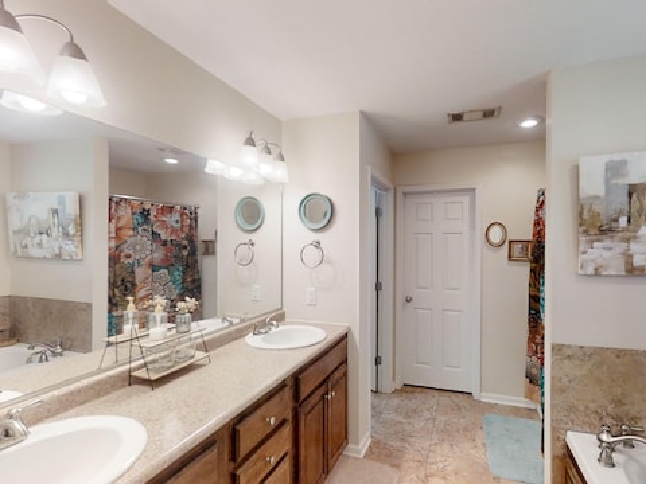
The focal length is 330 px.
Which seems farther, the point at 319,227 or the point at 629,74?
the point at 319,227

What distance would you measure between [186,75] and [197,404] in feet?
5.14

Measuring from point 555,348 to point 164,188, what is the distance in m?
2.17

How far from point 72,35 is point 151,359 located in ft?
4.17

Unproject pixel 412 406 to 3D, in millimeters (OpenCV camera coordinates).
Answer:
(818, 1477, 2902)

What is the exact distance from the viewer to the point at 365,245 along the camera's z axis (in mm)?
2404

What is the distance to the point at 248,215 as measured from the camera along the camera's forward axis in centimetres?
236

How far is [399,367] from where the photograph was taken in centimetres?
330

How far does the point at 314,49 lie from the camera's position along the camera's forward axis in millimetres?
1636

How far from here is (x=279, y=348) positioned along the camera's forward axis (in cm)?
187

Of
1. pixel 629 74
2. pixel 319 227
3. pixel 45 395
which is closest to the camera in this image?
pixel 45 395

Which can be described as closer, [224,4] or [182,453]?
[182,453]

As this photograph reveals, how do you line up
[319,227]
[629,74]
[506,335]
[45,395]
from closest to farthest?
[45,395] → [629,74] → [319,227] → [506,335]

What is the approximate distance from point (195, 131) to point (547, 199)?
197 cm

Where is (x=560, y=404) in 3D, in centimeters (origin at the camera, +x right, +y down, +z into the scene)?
(124, 84, 159)

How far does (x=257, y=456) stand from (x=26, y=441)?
0.72m

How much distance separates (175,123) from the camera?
1.78 meters

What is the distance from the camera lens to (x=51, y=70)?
50.7 inches

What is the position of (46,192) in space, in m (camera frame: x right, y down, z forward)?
(-0.97, -0.18, 1.33)

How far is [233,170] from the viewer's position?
2.16m

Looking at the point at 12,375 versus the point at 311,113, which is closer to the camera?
the point at 12,375

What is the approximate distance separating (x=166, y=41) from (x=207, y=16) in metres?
0.33

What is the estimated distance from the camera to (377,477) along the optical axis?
2052 mm
